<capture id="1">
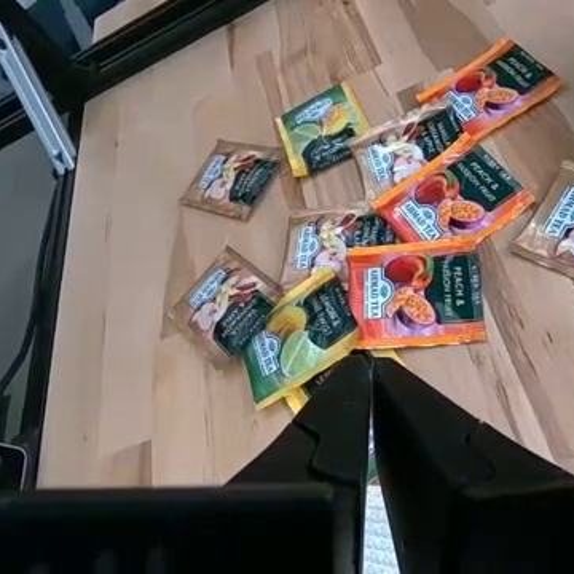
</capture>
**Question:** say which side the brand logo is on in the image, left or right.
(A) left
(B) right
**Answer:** B

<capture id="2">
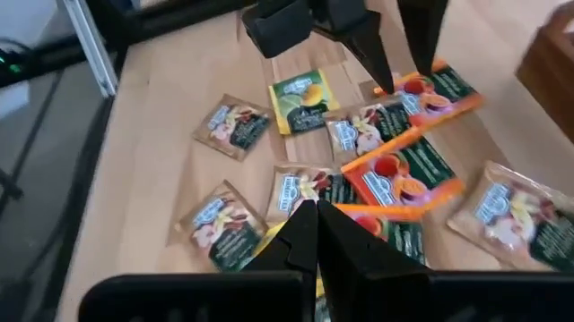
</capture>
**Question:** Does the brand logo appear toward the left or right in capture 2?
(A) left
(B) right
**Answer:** B

